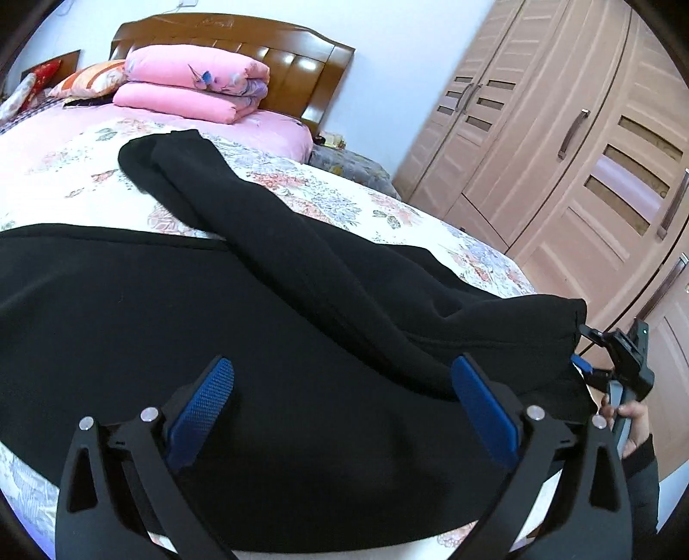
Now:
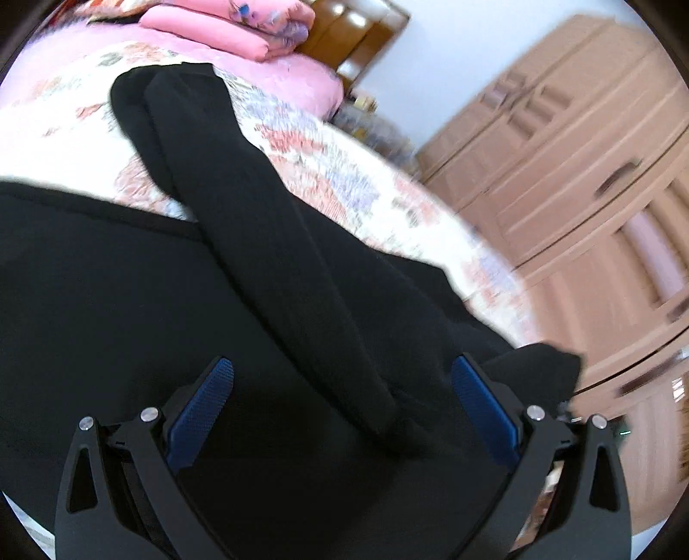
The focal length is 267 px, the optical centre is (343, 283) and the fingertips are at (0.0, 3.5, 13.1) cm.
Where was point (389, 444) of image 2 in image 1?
[408, 374]
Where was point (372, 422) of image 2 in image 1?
[392, 359]
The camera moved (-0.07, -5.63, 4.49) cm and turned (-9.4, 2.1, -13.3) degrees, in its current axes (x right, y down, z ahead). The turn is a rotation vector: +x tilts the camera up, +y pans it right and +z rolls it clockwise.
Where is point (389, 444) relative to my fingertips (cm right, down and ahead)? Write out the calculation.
Same point in image 1: (408, 374)
Lens distortion: too large to triangulate
Depth ≈ 15.4 cm
Right of the camera ≈ 3.1 cm
Down from the camera ≈ 10.8 cm
Offset = (right, down, depth) - fingertips = (3.1, 10.8, 15.4) - (0.0, 3.5, 13.1) = (3.1, 7.3, 2.3) cm
Would the fingertips close on that exact spot? no
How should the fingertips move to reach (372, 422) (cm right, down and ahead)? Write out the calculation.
Same point in image 1: (392, 359)
Lens distortion: too large to triangulate
Depth ≈ 15.4 cm
Right of the camera ≈ 1.9 cm
Down from the camera ≈ 8.9 cm
Offset = (right, down, depth) - fingertips = (1.9, 8.9, 15.4) - (0.0, 3.5, 13.1) = (1.9, 5.4, 2.3) cm
Would the fingertips close on that exact spot? no
